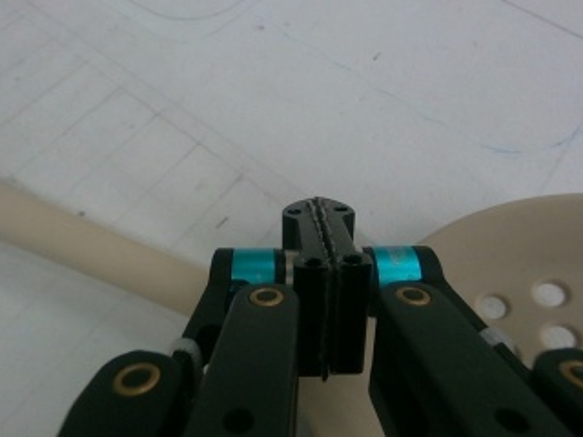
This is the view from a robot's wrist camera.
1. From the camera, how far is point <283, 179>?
12.7 cm.
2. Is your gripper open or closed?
My gripper is closed, with its two fingertips together.
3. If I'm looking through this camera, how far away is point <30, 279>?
11.0 cm.
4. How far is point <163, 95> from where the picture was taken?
13.9 cm.
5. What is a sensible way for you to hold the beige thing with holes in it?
Grip it gently but firmly by its long, narrow part.
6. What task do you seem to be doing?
Handling a kitchen utensil
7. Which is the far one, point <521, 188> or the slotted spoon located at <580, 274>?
Point <521, 188>.
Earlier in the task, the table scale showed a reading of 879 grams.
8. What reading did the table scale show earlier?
879 grams
